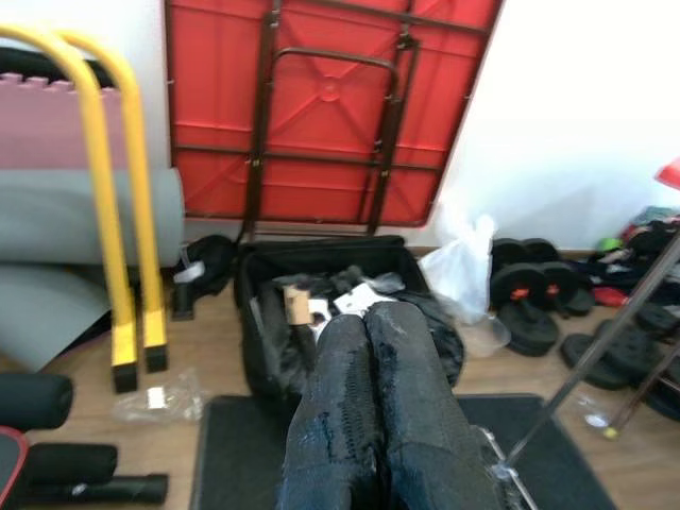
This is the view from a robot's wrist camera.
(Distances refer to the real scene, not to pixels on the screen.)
the spot at x=174, y=120–the spot at x=232, y=30 distance: 11 inches
viewer distance to the spot at x=232, y=30: 42 inches
sensor-to-spot at x=209, y=49 distance: 42 inches
